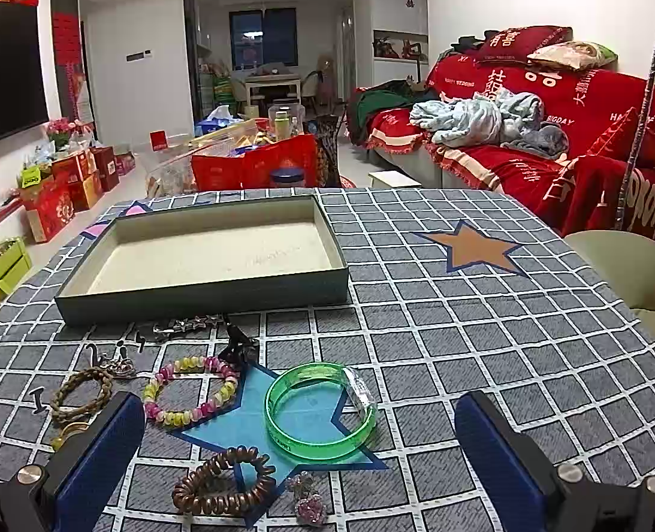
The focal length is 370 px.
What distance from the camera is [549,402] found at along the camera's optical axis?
0.229 metres

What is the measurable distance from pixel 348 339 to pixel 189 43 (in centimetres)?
514.4

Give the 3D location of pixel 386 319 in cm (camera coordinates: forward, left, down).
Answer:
(32.1, -5.2, 4.6)

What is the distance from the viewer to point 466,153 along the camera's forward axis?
146.0cm

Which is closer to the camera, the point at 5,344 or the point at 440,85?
the point at 5,344

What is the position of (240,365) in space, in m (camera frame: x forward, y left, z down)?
(0.265, 0.065, 0.074)

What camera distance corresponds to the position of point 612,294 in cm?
35.3

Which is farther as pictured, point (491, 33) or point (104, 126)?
point (104, 126)

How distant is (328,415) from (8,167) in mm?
2913

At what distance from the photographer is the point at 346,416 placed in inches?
9.08

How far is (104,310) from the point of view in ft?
0.987

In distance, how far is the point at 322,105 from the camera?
5512 millimetres

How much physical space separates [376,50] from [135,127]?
130.28 inches

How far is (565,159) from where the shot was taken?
4.480 ft

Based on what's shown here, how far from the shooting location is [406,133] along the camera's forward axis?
6.709 ft

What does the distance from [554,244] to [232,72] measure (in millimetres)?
6008

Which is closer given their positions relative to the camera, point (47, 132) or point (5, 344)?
point (5, 344)

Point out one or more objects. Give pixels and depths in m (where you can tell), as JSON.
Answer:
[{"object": "green bangle", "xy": [321, 411]}, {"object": "pole stand", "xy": [643, 114]}, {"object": "pink gem clip", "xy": [308, 498], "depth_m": 0.171}, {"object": "pink-yellow bead bracelet", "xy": [190, 390]}, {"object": "braided bracelet", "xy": [81, 393]}, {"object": "red-covered sofa", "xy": [577, 132], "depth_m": 1.341}]
